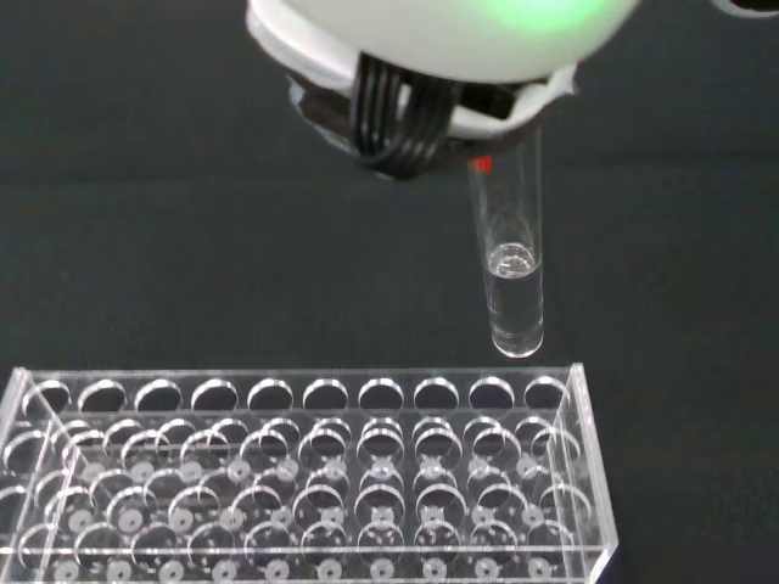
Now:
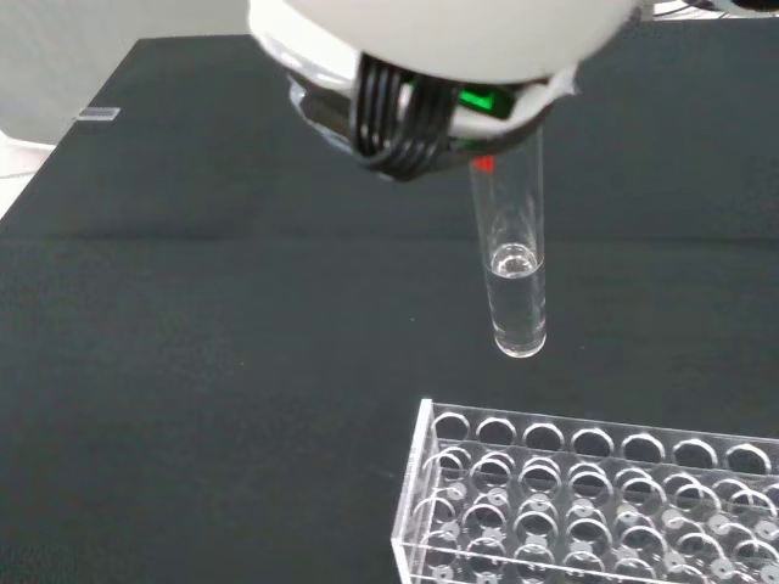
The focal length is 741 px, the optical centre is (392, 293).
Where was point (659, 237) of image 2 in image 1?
[351, 169]
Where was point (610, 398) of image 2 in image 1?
[283, 345]
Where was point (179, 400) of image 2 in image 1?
out of view
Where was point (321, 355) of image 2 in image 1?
out of view
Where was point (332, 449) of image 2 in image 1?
out of view
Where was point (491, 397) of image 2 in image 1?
[150, 357]
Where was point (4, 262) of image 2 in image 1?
out of view
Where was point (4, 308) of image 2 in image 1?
out of view
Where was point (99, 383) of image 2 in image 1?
out of view
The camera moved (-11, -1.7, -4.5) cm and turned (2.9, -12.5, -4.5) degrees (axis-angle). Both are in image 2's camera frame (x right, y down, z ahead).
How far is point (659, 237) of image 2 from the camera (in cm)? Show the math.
Same point in image 1: (351, 169)
Lens distortion: small
Corrected for the turn = (351, 169) rotated by (-2.9, 12.5, 4.5) degrees = (522, 210)
Disparity in x = 522 - 659 = -137 px
Pixels from centre = 522 - 392 = 130 px
Depth = (focal length · move right - pixels from centre · move ahead) / disparity = (741 · (-11) - 130 · (-4.5)) / (-137) = (-8151 - (-585)) / (-137) = -7566 / (-137) = 55.2 cm
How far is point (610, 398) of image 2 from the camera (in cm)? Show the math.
Same point in image 1: (283, 345)
Lens distortion: small
Corrected for the turn = (283, 345) rotated by (-2.9, 12.5, 4.5) degrees = (440, 380)
Disparity in x = 440 - 610 = -170 px
Pixels from centre = 440 - 392 = 48 px
Depth = (focal length · move right - pixels from centre · move ahead) / disparity = (741 · (-11) - 48 · (-4.5)) / (-170) = (-8151 - (-216)) / (-170) = -7935 / (-170) = 46.7 cm
